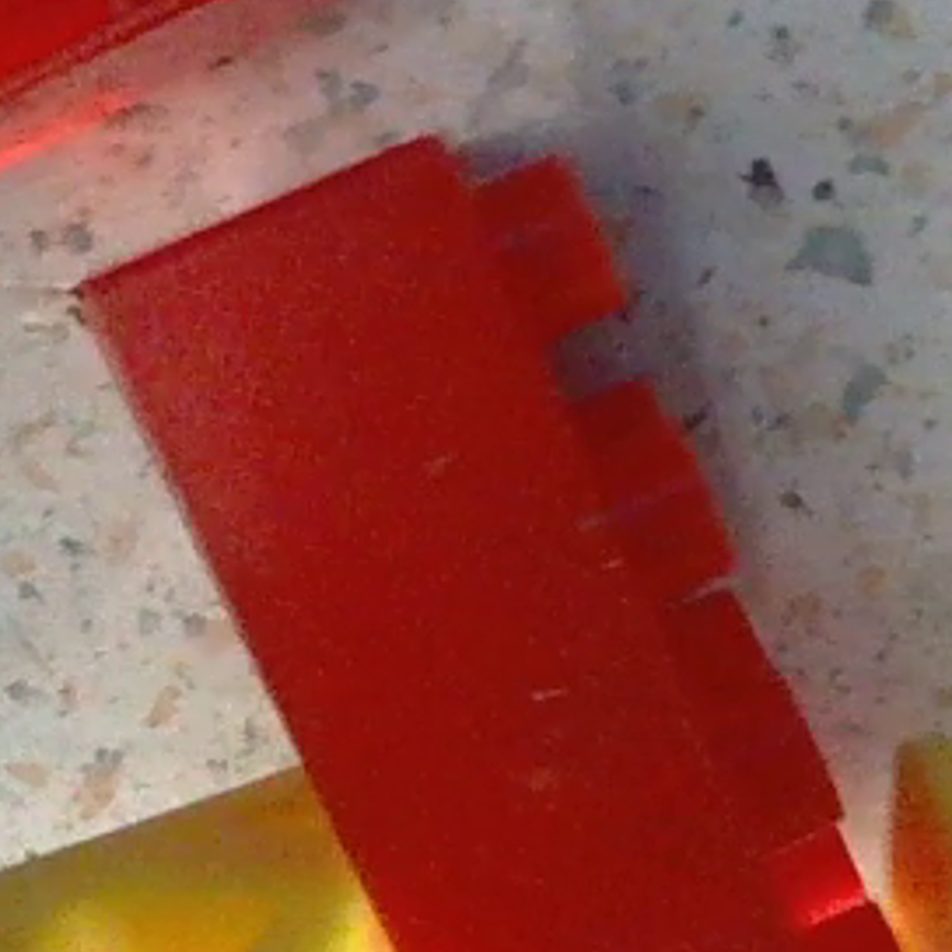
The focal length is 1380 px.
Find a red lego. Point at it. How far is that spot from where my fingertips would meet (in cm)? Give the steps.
Where the fingertips would meet: pixel (666, 806), depth ≈ 9.3 cm
Red lego: pixel (565, 771), depth ≈ 7.3 cm
Ahead = object depth - fingertip depth = 7.3 - 9.3 = -2.0 cm
Right of the fingertips ≈ -0.6 cm
Down from the fingertips ≈ -0.9 cm
Straight-line distance = √(ahead² + right² + down²) = √((-2.0)² + (-0.6)² + (-0.9)²) = 2.3 cm
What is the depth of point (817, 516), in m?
0.099
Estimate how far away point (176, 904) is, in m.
0.071
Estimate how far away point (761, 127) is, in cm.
9.5
